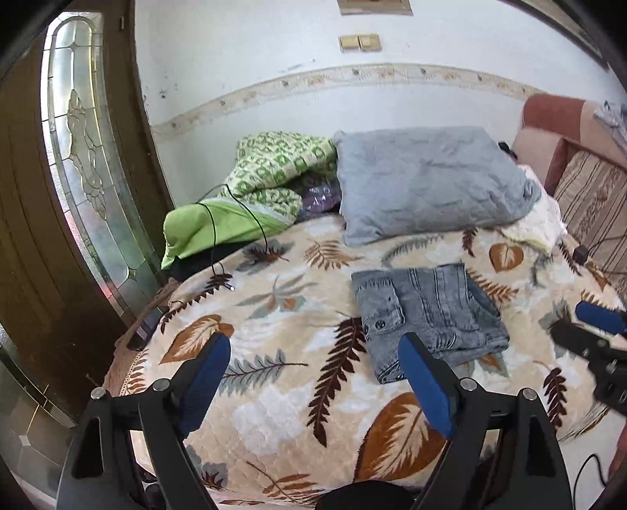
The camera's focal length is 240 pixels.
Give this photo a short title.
Robot grippers over a bed
what is distance of the spot at (205, 184) to the camera
Answer in centimeters.
The camera is separated from the spot at (205, 184) by 111.5 centimetres.
I want to know how far the spot at (292, 468) is from the camera. Answer in centimeters.
Relative to the camera, the spot at (292, 468) sits at a depth of 21.4 centimetres.
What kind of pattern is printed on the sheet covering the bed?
Brown and grey leaves
depth from camera for the quilted grey-blue pillow at (428, 184)
Answer in centimeters.
The camera sees the quilted grey-blue pillow at (428, 184) at a depth of 59.5 centimetres.
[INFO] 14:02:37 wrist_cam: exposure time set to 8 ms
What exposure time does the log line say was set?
The exposure time was set to 8 ms.
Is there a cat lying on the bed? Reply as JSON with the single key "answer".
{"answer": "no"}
From the camera, how far is the rumpled green-and-cream patterned quilt at (274, 168) in centimeters?
In this image, the depth of the rumpled green-and-cream patterned quilt at (274, 168) is roughly 69.6 centimetres.
